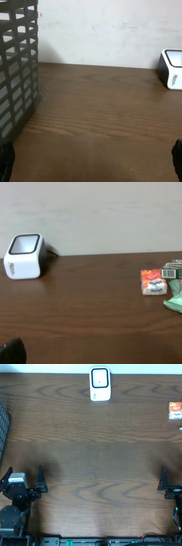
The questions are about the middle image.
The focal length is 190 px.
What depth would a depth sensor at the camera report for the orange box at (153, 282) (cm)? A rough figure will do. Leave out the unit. 41
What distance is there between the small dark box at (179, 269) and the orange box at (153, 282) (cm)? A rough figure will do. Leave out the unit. 6
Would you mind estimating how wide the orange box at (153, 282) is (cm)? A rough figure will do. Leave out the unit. 5
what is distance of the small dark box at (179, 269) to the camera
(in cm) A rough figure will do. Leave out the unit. 40
